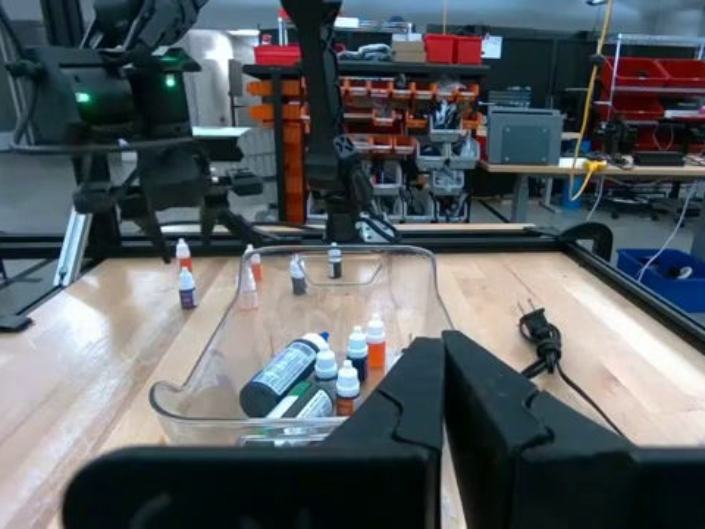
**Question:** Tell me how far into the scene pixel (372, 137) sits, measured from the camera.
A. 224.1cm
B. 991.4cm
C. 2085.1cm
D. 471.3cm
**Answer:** A

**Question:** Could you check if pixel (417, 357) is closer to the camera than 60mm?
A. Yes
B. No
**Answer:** B

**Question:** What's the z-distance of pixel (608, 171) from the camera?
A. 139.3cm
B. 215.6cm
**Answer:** B

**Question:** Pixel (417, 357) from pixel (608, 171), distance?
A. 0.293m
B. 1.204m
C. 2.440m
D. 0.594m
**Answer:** C

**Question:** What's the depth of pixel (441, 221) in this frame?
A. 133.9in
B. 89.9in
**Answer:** B

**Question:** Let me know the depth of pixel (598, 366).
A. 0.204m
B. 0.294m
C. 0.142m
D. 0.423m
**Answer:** D

